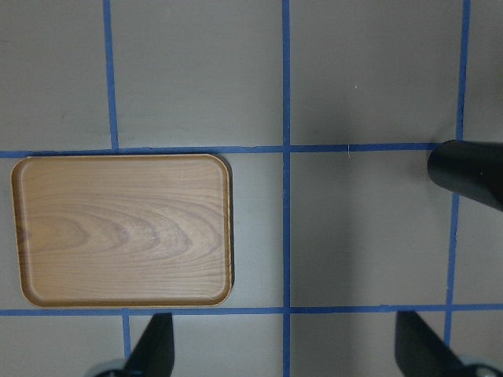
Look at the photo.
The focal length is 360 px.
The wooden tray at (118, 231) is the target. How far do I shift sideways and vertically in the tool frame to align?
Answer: Left 20.9cm, down 4.2cm
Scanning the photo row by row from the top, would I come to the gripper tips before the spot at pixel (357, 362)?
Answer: Yes
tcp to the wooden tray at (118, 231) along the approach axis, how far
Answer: Approximately 36.6cm
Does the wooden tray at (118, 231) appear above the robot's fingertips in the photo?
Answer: Yes
